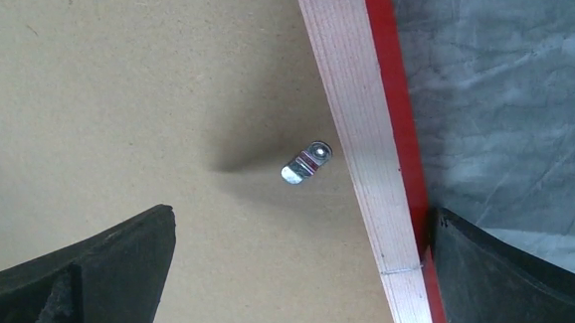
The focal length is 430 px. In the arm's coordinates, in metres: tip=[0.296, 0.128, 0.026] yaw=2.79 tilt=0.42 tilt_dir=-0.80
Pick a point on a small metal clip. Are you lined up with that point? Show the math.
Small metal clip: at (315, 156)
Going straight down, the gripper lands at: (312, 192)
Error right in the picture ≈ 0.001 m
Error up in the picture ≈ 0.016 m
Picture right, in the arm's axes = (cos(yaw), sin(yaw)) = (cos(2.79), sin(2.79)) = (-0.939, 0.344)
Picture up, in the arm's axes = (-sin(yaw), cos(yaw)) = (-0.344, -0.939)
Move = error right × picture right + error up × picture up = 0.001 × (-0.939, 0.344) + 0.016 × (-0.344, -0.939) = (-0.006, -0.015) m
Goal = tip + move = (0.296, 0.128) + (-0.006, -0.015) = (0.290, 0.113) m
Length of the move = √((-0.006)² + (-0.015)²) = 0.016 m
Lined up (within 0.02 m)? 0.016 < 0.02, so yes
